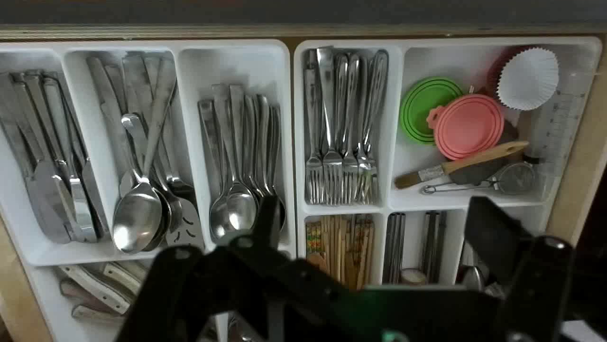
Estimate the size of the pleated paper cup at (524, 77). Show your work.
True span: about 7.1 cm
Edge pixels: (500, 71), (557, 85)
Apparent span = sqrt((557 - 500)^2 + (85 - 71)^2) = 59 px
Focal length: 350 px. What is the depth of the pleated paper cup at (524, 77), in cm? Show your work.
Distance = focal length * true span / apparent span = 350 * 7.1 / 59 = 42.1 cm
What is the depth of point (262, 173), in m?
0.468
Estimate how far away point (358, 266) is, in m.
0.544
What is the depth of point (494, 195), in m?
0.499
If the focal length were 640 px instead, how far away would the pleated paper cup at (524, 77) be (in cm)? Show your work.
Distance = focal length * true span / apparent span = 640 * 7.1 / 59 = 77.0 cm
